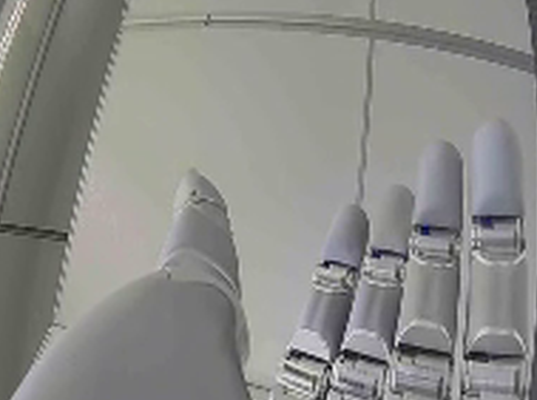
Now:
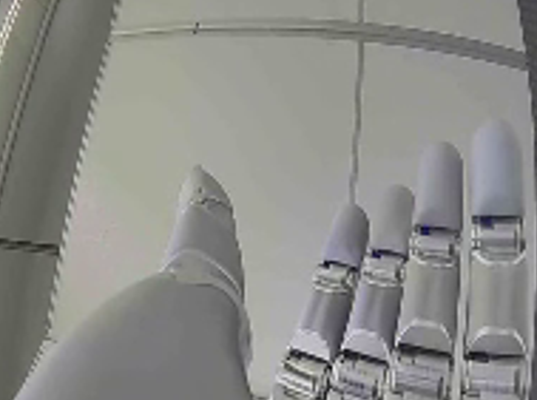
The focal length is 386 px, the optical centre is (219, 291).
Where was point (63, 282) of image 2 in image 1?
[71, 268]
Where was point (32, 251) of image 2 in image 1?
[39, 237]
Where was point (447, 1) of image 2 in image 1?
[457, 2]
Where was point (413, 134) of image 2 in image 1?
[421, 133]
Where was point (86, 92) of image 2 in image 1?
[96, 80]
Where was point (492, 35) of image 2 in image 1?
[501, 37]
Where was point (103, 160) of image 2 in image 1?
[113, 149]
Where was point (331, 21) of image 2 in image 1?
[341, 18]
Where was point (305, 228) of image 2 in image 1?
[305, 226]
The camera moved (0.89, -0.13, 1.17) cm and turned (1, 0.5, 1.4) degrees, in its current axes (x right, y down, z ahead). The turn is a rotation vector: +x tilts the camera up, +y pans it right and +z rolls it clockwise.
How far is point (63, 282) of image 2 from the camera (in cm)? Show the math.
Same point in image 1: (71, 268)
Lens distortion: too large to triangulate
Depth ≈ 112.2 cm
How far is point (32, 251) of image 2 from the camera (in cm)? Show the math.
Same point in image 1: (39, 237)
Lens distortion: too large to triangulate
Depth ≈ 160.0 cm
